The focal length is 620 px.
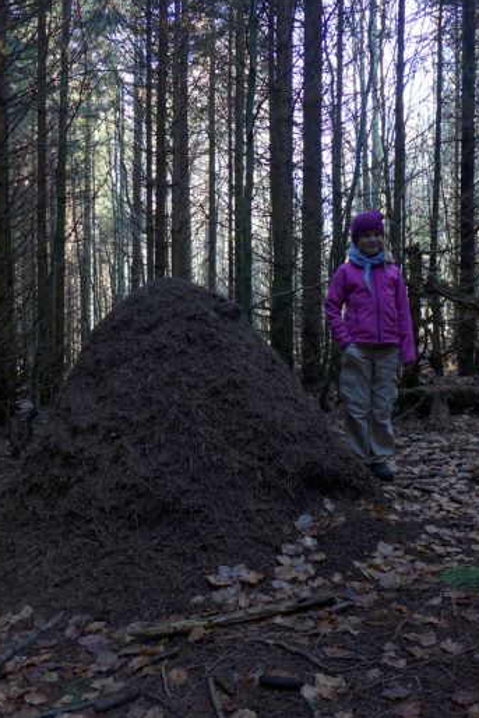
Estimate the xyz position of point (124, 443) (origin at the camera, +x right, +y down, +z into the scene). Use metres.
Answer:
(-0.76, 0.56, 4.09)

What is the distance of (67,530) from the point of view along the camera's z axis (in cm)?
388

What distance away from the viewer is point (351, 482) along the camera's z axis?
4462 mm

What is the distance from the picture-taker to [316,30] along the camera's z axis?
32.7ft

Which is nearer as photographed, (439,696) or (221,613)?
(439,696)

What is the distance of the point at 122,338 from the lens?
186 inches

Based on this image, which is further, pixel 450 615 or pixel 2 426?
pixel 2 426

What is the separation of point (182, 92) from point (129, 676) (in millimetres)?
14834

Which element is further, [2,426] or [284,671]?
[2,426]

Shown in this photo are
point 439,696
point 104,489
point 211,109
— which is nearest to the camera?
point 439,696

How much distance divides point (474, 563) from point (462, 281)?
26.9ft

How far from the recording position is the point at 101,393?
176 inches

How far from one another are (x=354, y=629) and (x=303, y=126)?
918cm

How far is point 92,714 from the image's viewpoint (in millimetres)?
2648

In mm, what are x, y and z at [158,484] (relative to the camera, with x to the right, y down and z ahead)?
(-509, 786, 3863)

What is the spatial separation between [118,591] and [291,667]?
115 centimetres

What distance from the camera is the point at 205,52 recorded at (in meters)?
17.1

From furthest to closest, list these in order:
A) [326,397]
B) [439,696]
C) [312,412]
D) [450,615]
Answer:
1. [326,397]
2. [312,412]
3. [450,615]
4. [439,696]

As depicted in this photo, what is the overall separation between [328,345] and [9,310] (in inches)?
179

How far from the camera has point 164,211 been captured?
14.1 meters

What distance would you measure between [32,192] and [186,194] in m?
9.94

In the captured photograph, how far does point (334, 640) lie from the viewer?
9.72 ft

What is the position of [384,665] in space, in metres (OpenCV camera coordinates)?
(0.65, 1.37, 2.75)
